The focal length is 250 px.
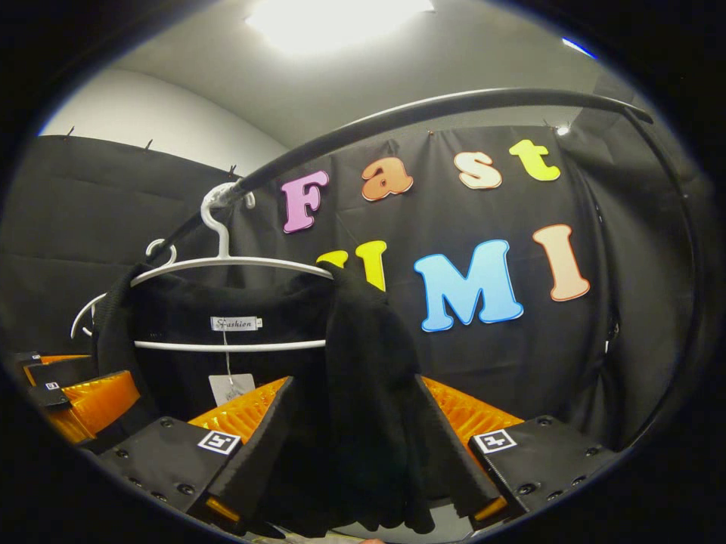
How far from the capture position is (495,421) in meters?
0.081

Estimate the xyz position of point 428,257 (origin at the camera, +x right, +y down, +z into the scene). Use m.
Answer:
(0.232, -0.060, 0.836)

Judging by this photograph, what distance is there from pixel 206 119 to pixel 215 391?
2757 mm

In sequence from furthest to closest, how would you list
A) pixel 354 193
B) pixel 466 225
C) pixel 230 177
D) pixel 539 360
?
pixel 230 177, pixel 354 193, pixel 466 225, pixel 539 360

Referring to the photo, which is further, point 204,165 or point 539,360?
point 204,165

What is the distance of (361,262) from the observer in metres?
0.931

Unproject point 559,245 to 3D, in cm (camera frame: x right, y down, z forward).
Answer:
(68.9, -11.2, 63.8)

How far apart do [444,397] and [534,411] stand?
84.5 cm

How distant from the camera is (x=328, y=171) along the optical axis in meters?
1.133

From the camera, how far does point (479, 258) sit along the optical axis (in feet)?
2.491

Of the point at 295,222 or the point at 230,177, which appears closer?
the point at 295,222

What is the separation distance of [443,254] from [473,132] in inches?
30.28

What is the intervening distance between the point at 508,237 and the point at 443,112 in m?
0.756

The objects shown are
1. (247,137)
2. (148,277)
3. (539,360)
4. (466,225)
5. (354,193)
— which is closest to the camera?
(148,277)

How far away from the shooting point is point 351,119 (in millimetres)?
2117

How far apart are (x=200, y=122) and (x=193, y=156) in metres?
0.476

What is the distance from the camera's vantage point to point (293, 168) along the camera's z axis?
18.8cm

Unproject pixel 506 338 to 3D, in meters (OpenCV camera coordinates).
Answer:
(0.468, 0.242, 0.662)

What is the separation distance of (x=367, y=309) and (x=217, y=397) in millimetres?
196

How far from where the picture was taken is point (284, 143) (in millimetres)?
2486

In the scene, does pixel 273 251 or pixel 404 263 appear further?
pixel 273 251

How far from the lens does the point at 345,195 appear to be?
1057 millimetres

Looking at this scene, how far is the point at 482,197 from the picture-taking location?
2.665 feet
